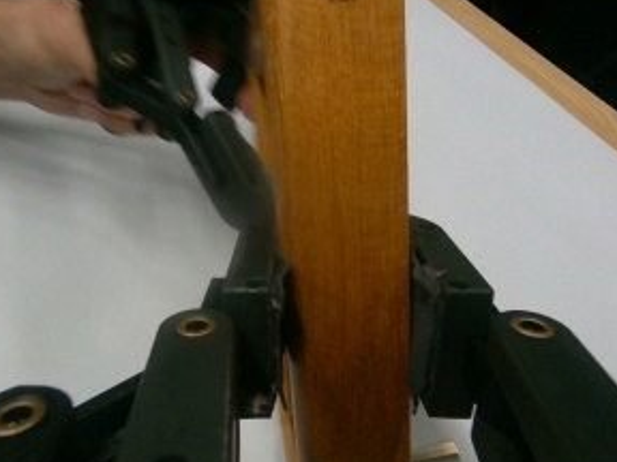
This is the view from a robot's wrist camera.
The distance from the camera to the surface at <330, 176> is 82 mm.
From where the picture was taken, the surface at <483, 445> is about 74 mm away.
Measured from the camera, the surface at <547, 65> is 526 mm away.
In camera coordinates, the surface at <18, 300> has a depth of 244 mm.
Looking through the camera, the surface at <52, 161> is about 317 mm away.
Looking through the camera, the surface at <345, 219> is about 83 mm away.
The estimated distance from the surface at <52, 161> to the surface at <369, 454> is 311 mm.
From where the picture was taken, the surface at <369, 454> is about 89 mm away.
